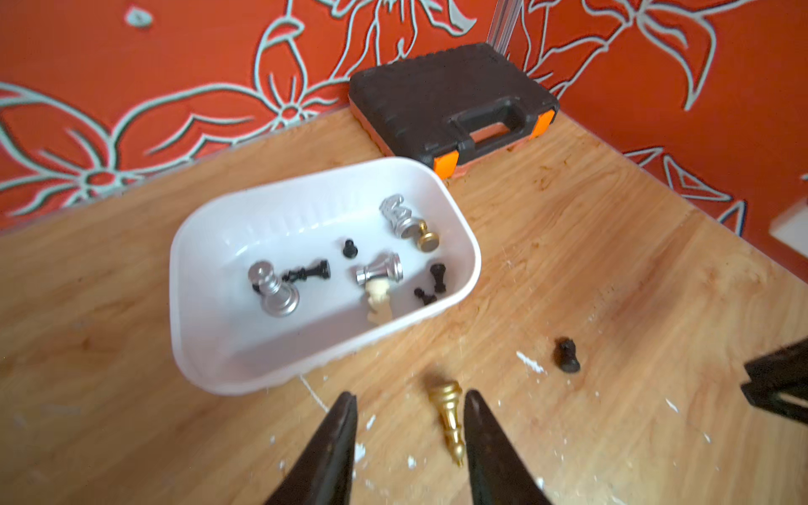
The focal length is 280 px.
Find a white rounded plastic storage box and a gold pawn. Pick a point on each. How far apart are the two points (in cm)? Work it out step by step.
White rounded plastic storage box: at (287, 223), depth ≈ 30.2 cm
Gold pawn: at (447, 393), depth ≈ 23.2 cm
Difference across the image ≈ 21.0 cm
Depth difference = 30.2 - 23.2 = 7.0 cm
Distance = √(difference across the image² + depth difference²) = √(21.0² + 7.0²) = 22.1 cm
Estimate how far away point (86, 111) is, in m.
0.285
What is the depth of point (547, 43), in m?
0.550
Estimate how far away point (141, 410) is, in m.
0.224
